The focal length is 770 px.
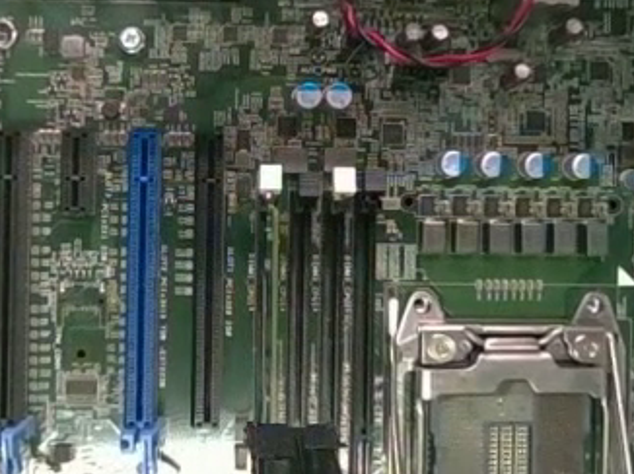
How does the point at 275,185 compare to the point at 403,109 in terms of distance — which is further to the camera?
the point at 403,109

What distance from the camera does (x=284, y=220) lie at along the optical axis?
24.6cm

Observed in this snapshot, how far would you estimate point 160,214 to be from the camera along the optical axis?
243 mm

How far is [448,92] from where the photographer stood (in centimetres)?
25.1

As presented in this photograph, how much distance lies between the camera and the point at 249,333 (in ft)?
0.817

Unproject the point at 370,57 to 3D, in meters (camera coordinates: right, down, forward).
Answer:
(0.017, -0.059, 0.247)

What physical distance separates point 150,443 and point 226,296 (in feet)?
0.167

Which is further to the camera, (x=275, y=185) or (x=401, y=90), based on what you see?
(x=401, y=90)

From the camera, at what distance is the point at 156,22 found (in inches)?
9.41

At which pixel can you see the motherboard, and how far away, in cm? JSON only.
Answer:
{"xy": [86, 333], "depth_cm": 24.4}

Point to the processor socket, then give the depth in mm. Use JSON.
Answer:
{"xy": [512, 428], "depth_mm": 258}

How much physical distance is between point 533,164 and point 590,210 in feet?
0.085

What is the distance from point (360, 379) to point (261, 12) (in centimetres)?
12.3

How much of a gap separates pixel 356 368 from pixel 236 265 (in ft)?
0.167

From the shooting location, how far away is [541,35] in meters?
0.253

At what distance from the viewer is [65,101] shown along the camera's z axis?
0.238 meters

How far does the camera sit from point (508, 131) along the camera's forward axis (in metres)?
0.254

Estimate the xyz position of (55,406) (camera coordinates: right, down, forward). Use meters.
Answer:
(-0.084, 0.054, 0.244)

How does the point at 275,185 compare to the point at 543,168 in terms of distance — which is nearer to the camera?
the point at 275,185
